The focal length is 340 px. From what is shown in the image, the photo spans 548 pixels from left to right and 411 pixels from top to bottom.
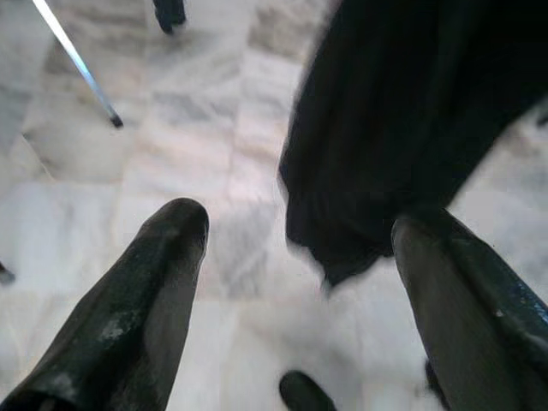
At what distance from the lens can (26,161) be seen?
33.99 inches

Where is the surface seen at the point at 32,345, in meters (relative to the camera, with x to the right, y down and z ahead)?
(-0.473, 0.266, 0.670)

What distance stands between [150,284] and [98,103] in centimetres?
104.6

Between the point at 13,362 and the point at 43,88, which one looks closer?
the point at 13,362

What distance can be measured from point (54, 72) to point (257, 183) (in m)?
0.697

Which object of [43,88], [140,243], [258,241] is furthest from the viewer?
[43,88]

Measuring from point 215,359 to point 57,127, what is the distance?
728mm

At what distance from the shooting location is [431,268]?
0.077 meters

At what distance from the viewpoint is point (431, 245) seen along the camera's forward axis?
0.080 meters

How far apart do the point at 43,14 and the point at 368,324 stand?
0.994 meters

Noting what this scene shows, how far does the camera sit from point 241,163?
2.907ft

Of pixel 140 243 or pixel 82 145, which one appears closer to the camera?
pixel 140 243

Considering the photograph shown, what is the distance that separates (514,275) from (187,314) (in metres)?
0.069

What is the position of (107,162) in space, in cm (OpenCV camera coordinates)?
(-42.3, -12.0, 87.0)

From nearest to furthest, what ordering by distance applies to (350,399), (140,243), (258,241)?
(140,243) → (350,399) → (258,241)

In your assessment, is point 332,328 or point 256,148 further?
point 256,148

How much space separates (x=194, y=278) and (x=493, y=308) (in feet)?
0.216

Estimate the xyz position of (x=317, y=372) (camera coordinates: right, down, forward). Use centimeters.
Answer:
(8.6, 31.9, 66.9)

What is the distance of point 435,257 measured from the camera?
7.6cm

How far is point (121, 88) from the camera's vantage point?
0.974m

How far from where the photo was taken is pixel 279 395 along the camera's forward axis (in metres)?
0.654

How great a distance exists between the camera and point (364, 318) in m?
0.719

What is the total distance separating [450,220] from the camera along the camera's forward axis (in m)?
0.089
